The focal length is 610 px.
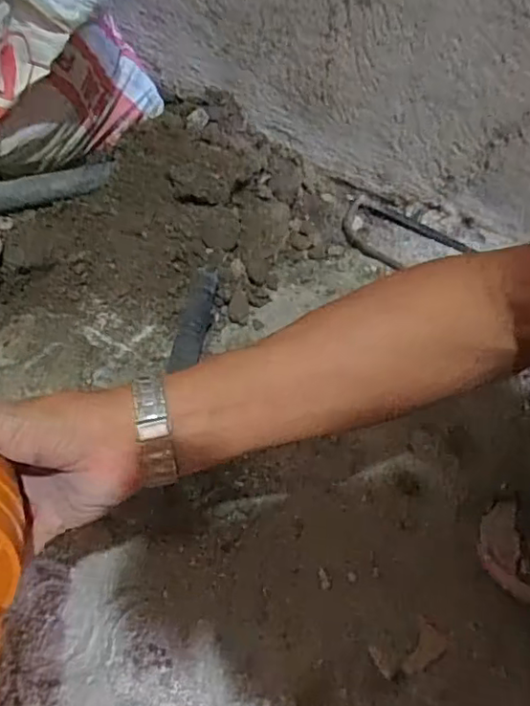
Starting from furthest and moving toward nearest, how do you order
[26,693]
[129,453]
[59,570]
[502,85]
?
[502,85] → [59,570] → [26,693] → [129,453]

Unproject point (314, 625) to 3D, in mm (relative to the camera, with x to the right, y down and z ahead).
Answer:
(40, 231, 535)

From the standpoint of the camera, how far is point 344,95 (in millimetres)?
717

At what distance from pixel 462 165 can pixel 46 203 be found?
0.486 metres

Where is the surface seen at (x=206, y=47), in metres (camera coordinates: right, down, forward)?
(-0.078, -0.397, 0.763)

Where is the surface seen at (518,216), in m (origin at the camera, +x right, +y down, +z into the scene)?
(0.285, -0.157, 0.710)

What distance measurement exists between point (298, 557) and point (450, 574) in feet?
0.446

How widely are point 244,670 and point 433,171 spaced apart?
1.878ft

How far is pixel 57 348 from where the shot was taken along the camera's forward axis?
2.145 feet

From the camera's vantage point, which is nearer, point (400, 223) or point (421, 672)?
point (421, 672)

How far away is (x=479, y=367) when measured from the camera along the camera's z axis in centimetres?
37.8

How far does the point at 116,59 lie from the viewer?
0.741 meters

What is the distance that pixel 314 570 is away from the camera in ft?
1.842

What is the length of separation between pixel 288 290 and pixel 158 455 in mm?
395

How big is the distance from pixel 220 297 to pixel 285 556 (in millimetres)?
283

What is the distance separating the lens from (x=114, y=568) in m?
0.541

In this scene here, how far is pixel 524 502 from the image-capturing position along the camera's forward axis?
1.882ft

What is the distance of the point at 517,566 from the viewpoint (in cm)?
54.4

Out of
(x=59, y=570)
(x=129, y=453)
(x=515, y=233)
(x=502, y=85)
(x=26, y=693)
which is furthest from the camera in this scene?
(x=515, y=233)

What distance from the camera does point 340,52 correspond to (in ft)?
2.228

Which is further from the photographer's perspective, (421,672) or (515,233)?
(515,233)

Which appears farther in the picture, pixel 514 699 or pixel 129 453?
pixel 514 699

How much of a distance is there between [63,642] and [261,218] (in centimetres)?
49.3
